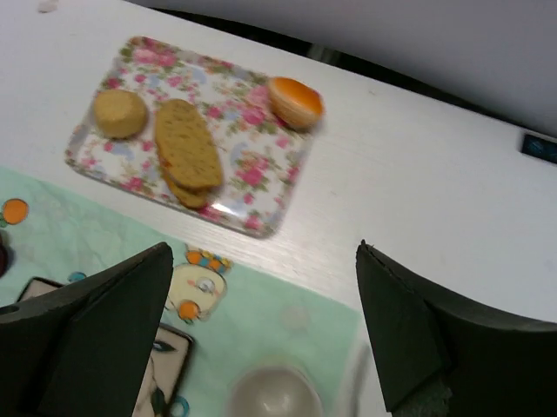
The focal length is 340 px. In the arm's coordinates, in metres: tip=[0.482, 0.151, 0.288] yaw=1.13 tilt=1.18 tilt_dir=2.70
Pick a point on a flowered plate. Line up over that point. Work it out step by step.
Flowered plate: at (262, 152)
Going straight down, the gripper lands at: (277, 293)
Gap right in the picture ~ -0.021 m
Gap up in the picture ~ 0.180 m
Picture right, in the arm's axes = (cos(yaw), sin(yaw)) = (cos(1.13), sin(1.13)) = (0.427, 0.904)
Picture up, in the arm's axes = (-sin(yaw), cos(yaw)) = (-0.904, 0.427)
Move = gap right * picture right + gap up * picture up = -0.021 * (0.427, 0.904) + 0.180 * (-0.904, 0.427) = (-0.172, 0.058) m
Goal = tip + move = (0.482, 0.151) + (-0.172, 0.058) = (0.310, 0.209) m
Length of the move = sqrt((-0.172)**2 + 0.058**2) = 0.182 m
Lined up before moving (within 0.02 m)? 0.182 >= 0.02, so no
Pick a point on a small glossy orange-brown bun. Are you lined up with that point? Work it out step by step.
Small glossy orange-brown bun: at (297, 103)
Going straight down, the gripper lands at: (277, 293)
Gap right in the picture ~ 0.024 m
Gap up in the picture ~ 0.220 m
Picture right, in the arm's axes = (cos(yaw), sin(yaw)) = (cos(1.13), sin(1.13)) = (0.427, 0.904)
Picture up, in the arm's axes = (-sin(yaw), cos(yaw)) = (-0.904, 0.427)
Move = gap right * picture right + gap up * picture up = 0.024 * (0.427, 0.904) + 0.220 * (-0.904, 0.427) = (-0.189, 0.116) m
Goal = tip + move = (0.482, 0.151) + (-0.189, 0.116) = (0.293, 0.267) m
Length of the move = sqrt((-0.189)**2 + 0.116**2) = 0.222 m
Lined up (within 0.02 m)? 0.222 >= 0.02, so no
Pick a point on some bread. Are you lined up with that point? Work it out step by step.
Bread: at (118, 109)
Going straight down, the gripper lands at: (277, 293)
Gap right in the picture ~ -0.199 m
Gap up in the picture ~ 0.219 m
Picture right, in the arm's axes = (cos(yaw), sin(yaw)) = (cos(1.13), sin(1.13)) = (0.427, 0.904)
Picture up, in the arm's axes = (-sin(yaw), cos(yaw)) = (-0.904, 0.427)
Move = gap right * picture right + gap up * picture up = -0.199 * (0.427, 0.904) + 0.219 * (-0.904, 0.427) = (-0.283, -0.086) m
Goal = tip + move = (0.482, 0.151) + (-0.283, -0.086) = (0.199, 0.065) m
Length of the move = sqrt((-0.283)**2 + (-0.086)**2) = 0.296 m
Lined up (within 0.02 m)? 0.296 >= 0.02, so no
